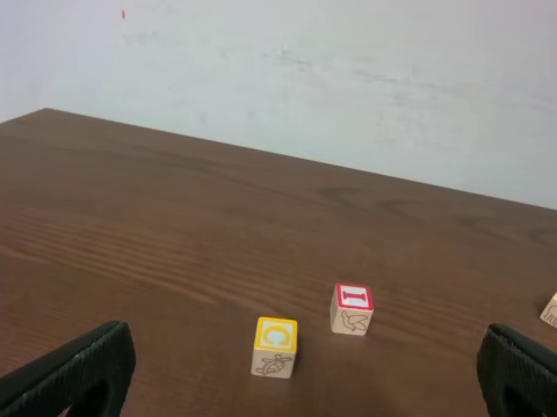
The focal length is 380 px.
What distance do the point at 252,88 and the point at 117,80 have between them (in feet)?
0.790

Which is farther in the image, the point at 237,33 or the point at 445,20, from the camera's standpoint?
the point at 237,33

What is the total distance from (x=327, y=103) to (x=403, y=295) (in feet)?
1.153

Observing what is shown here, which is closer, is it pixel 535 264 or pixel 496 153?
pixel 535 264

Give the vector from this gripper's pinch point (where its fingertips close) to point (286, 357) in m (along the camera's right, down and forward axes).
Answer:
(0.000, 0.069, 0.164)

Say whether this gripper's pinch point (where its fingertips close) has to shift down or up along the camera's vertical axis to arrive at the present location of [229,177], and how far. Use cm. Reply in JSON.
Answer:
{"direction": "up", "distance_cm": 7.7}

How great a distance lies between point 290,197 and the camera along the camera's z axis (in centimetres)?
50.8

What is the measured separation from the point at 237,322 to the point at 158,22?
50.8 centimetres

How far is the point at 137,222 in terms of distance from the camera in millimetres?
422

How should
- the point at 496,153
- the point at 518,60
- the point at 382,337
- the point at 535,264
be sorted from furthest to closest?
1. the point at 496,153
2. the point at 518,60
3. the point at 535,264
4. the point at 382,337

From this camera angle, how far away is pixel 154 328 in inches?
11.91

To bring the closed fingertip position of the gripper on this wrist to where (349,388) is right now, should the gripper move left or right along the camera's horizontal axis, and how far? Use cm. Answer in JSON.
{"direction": "right", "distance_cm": 4.7}

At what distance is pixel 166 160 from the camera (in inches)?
22.20

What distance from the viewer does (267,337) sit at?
26.8 centimetres

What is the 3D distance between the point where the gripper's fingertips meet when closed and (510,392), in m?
0.049

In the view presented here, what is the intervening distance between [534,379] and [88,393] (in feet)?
0.298

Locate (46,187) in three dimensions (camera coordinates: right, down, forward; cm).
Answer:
(-27.4, -2.6, 46.5)

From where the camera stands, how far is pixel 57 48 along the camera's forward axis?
2.183 ft

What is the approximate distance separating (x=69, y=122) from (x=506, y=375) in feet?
2.347

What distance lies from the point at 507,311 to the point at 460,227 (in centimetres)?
15.3

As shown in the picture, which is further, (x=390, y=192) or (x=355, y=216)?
(x=390, y=192)

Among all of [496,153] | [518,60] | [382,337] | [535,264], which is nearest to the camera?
[382,337]

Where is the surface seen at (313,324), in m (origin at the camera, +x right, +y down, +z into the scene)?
(0.031, 0.100, 0.321)

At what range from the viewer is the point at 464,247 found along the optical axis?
44.8 centimetres

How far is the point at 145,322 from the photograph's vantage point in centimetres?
30.7

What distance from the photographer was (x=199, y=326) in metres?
0.309

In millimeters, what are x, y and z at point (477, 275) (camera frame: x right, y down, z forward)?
(221, 74, 403)
